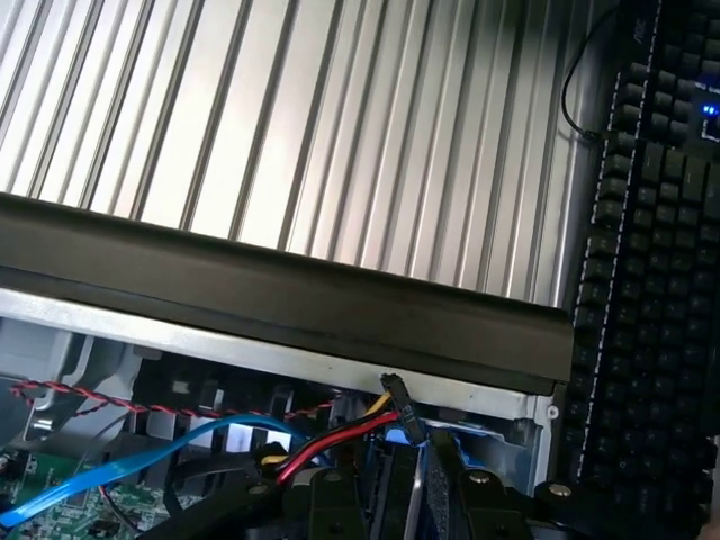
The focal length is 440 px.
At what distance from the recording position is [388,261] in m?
0.355

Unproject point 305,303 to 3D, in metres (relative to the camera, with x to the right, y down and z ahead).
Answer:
(-0.021, 0.011, 0.174)

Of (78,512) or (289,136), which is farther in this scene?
(289,136)

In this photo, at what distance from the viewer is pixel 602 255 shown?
0.333 meters

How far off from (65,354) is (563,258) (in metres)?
0.344

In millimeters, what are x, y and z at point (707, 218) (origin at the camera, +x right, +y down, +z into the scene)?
(273, -44, 343)

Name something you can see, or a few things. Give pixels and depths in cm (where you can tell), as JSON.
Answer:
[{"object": "blue flat cable", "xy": [133, 464]}, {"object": "black keyboard", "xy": [651, 281], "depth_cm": 33.1}, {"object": "red cable", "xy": [338, 434]}]

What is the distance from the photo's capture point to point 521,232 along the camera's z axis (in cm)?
36.6

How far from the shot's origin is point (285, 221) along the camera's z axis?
0.355 meters

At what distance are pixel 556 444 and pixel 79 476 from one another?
201 mm

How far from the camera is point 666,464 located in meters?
0.314

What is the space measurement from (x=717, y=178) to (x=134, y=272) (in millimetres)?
420

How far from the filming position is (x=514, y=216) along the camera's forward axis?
36.8cm

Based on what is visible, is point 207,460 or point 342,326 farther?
point 207,460

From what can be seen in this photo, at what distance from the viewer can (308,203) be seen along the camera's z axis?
1.178 feet

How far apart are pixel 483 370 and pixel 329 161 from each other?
0.243 m

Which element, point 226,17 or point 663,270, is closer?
point 663,270

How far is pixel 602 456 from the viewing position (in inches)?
12.07
